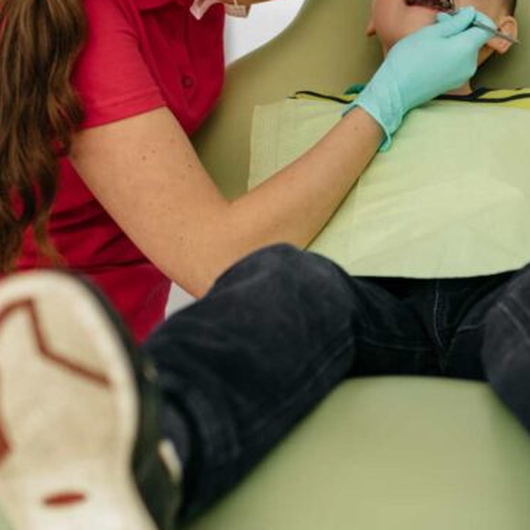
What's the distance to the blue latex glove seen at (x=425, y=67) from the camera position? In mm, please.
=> 1664 millimetres
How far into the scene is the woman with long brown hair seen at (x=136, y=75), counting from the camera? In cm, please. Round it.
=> 151 centimetres
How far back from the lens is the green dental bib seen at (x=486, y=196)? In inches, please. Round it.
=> 63 inches
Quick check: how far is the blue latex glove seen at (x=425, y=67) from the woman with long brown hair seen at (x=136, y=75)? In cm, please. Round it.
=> 30 centimetres
